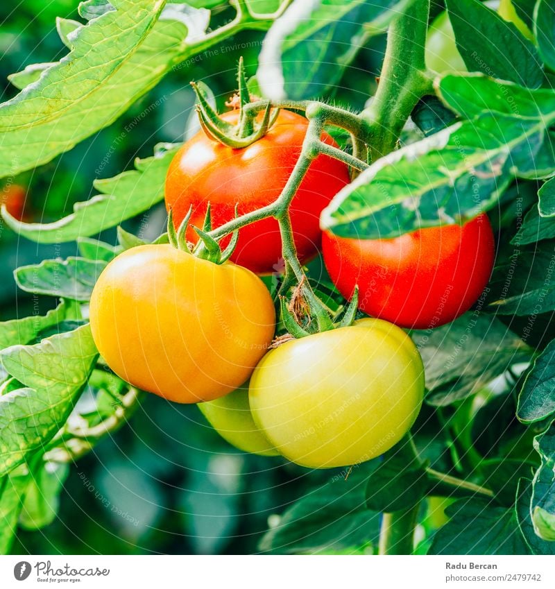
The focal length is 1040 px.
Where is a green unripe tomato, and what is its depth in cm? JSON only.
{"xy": [339, 394], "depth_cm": 38.7}
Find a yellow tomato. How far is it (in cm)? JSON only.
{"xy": [180, 322], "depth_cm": 38.7}
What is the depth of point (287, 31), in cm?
43.2
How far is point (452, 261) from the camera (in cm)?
40.6
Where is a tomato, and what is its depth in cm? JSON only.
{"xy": [254, 189], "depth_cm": 41.8}
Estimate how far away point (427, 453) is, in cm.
50.6
